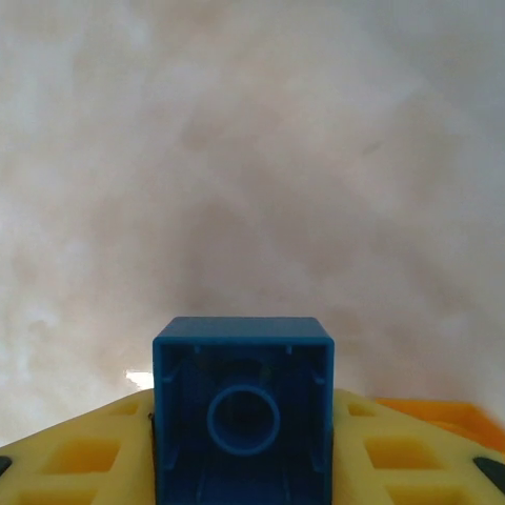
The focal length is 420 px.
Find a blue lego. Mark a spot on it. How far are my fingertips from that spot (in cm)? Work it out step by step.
Where the fingertips would meet: pixel (243, 413), depth: about 9.3 cm
Blue lego: pixel (244, 384), depth: about 7.1 cm
Ahead = object depth - fingertip depth = 7.1 - 9.3 = -2.2 cm
Right of the fingertips: about 0.0 cm
Down from the fingertips: about -1.3 cm
Straight-line distance = sqrt(ahead^2 + right^2 + down^2) = sqrt((-2.2)^2 + 0.0^2 + (-1.3)^2) = 2.6 cm
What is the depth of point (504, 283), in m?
0.119
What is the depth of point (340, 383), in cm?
12.4
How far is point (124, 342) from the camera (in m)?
0.129
